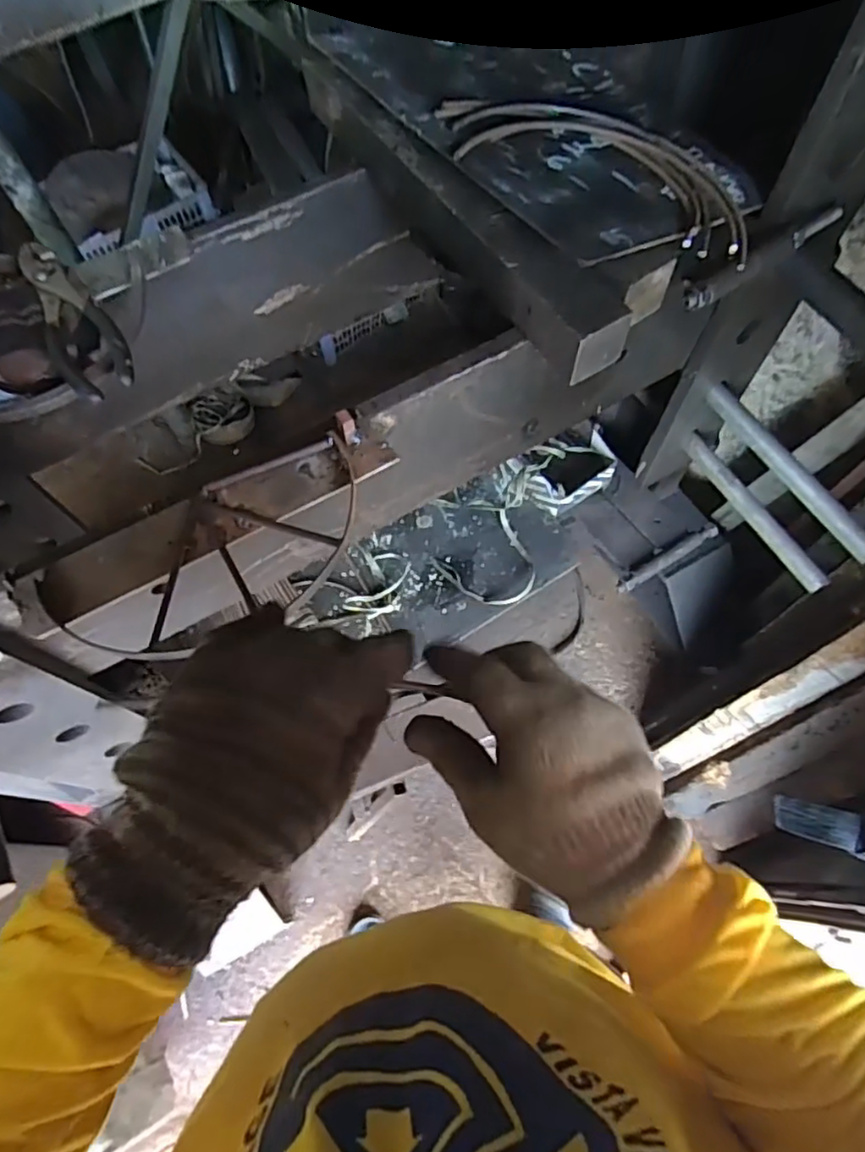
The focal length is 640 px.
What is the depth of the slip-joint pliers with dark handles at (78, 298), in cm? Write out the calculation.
Opposite edges: (26, 244), (103, 399)
Physical size ≈ 14.4 cm
Size in pixels = √((103 − 26)² + (399 − 244)²) = 173 px
Depth = focal length × physical size ÷ size in pixels = 640 × 14.4 ÷ 173 = 53.3 cm
